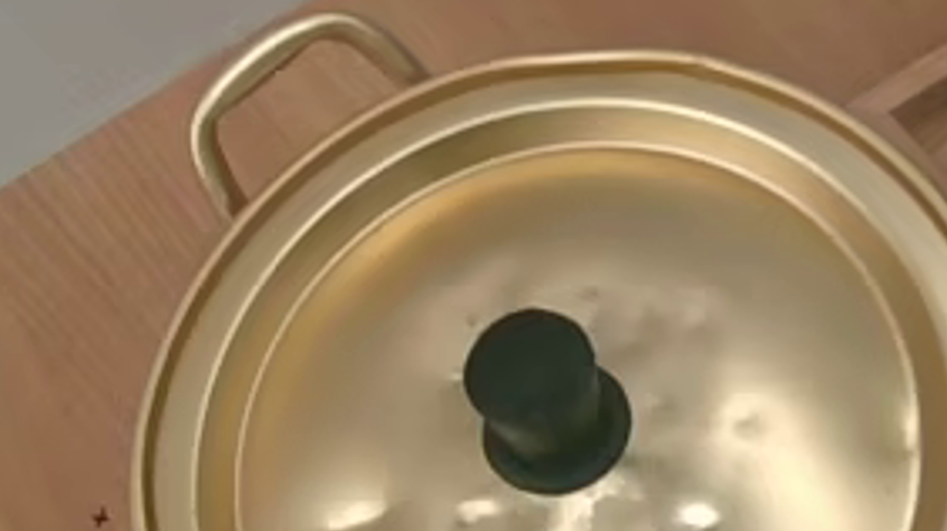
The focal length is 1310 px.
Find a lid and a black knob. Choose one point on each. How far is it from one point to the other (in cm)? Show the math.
Lid: at (579, 465), depth: about 23.3 cm
Black knob: at (542, 394), depth: about 21.8 cm
Offset across the image: about 1.3 cm
Depth offset = 23.3 - 21.8 = 1.5 cm
Straight-line distance = sqrt(offset across the image^2 + depth offset^2) = sqrt(1.3^2 + 1.5^2) = 2.0 cm
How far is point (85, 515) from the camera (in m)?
0.338
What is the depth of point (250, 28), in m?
0.389
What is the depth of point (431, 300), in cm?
25.9
